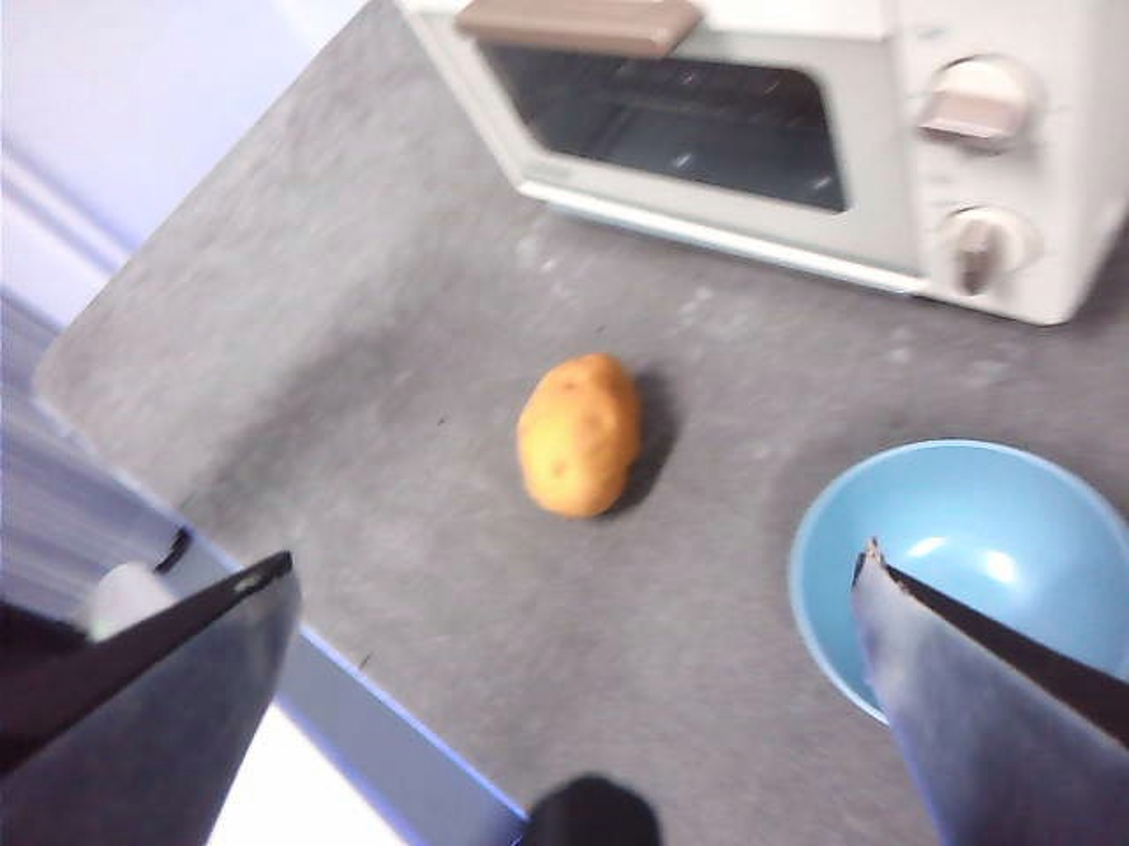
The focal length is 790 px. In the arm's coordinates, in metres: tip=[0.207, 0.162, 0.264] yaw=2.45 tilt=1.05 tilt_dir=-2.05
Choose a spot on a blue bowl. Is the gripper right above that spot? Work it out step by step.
Blue bowl: pixel (985, 520)
Going straight down, the gripper lands at: (786, 835)
Error right in the image ≈ 0.105 m
Error up in the image ≈ 0.112 m
Image right, in the arm's axes = (cos(yaw), sin(yaw)) = (cos(2.45), sin(2.45)) = (-0.770, 0.638)
Image up, in the arm's axes = (-sin(yaw), cos(yaw)) = (-0.638, -0.770)
Move = error right × image right + error up × image up = 0.105 × (-0.770, 0.638) + 0.112 × (-0.638, -0.770) = (-0.152, -0.019) m
Goal = tip + move = (0.207, 0.162) + (-0.152, -0.019) = (0.055, 0.143) m
Distance to move = √((-0.152)² + (-0.019)²) = 0.153 m
Lined up (within 0.02 m)? 0.153 ≥ 0.02, so no
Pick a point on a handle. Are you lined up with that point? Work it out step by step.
Handle: pixel (621, 27)
Going straight down, the gripper lands at: (786, 835)
Error right in the image ≈ 0.000 m
Error up in the image ≈ 0.268 m
Image right, in the arm's axes = (cos(yaw), sin(yaw)) = (cos(2.45), sin(2.45)) = (-0.770, 0.638)
Image up, in the arm's axes = (-sin(yaw), cos(yaw)) = (-0.638, -0.770)
Move = error right × image right + error up × image up = 0.000 × (-0.770, 0.638) + 0.268 × (-0.638, -0.770) = (-0.171, -0.206) m
Goal = tip + move = (0.207, 0.162) + (-0.171, -0.206) = (0.036, -0.044) m
Distance to move = √((-0.171)² + (-0.206)²) = 0.268 m
Lined up (within 0.02 m)? 0.268 ≥ 0.02, so no
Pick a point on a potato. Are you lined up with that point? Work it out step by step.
Potato: pixel (577, 423)
Going straight down, the gripper lands at: (786, 835)
Error right in the image ≈ -0.069 m
Error up in the image ≈ 0.183 m
Image right, in the arm's axes = (cos(yaw), sin(yaw)) = (cos(2.45), sin(2.45)) = (-0.770, 0.638)
Image up, in the arm's axes = (-sin(yaw), cos(yaw)) = (-0.638, -0.770)
Move = error right × image right + error up × image up = -0.069 × (-0.770, 0.638) + 0.183 × (-0.638, -0.770) = (-0.064, -0.185) m
Goal = tip + move = (0.207, 0.162) + (-0.064, -0.185) = (0.143, -0.023) m
Distance to move = √((-0.064)² + (-0.185)²) = 0.196 m
Lined up (within 0.02 m)? 0.196 ≥ 0.02, so no
